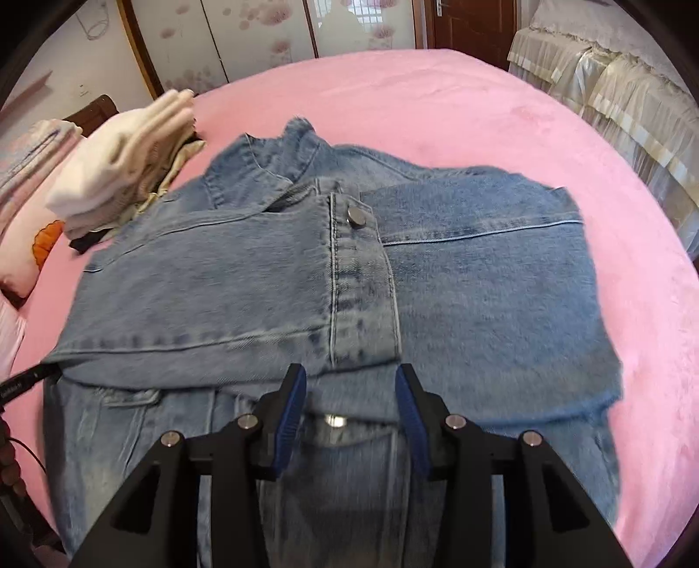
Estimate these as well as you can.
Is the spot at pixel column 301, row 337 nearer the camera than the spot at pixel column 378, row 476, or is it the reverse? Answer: spot at pixel column 378, row 476
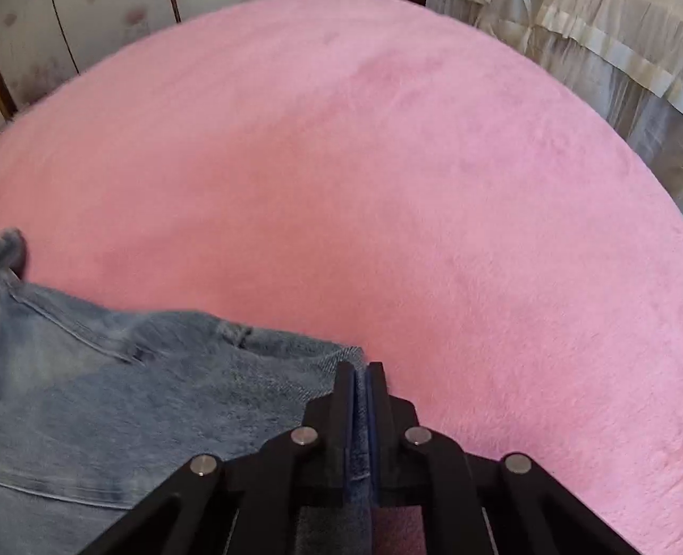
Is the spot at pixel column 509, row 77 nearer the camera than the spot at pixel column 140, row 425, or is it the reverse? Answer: spot at pixel column 140, row 425
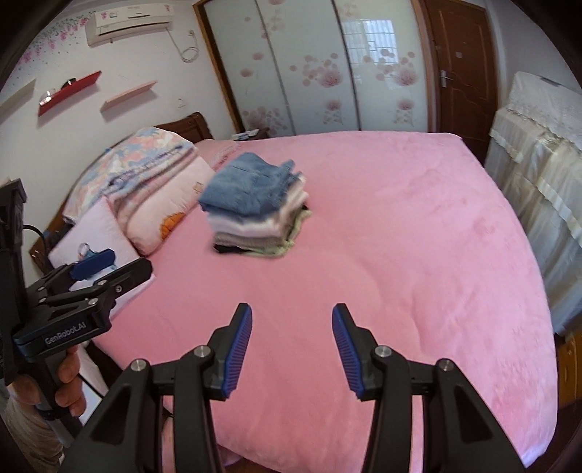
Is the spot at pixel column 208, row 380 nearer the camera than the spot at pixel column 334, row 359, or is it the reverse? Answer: spot at pixel column 208, row 380
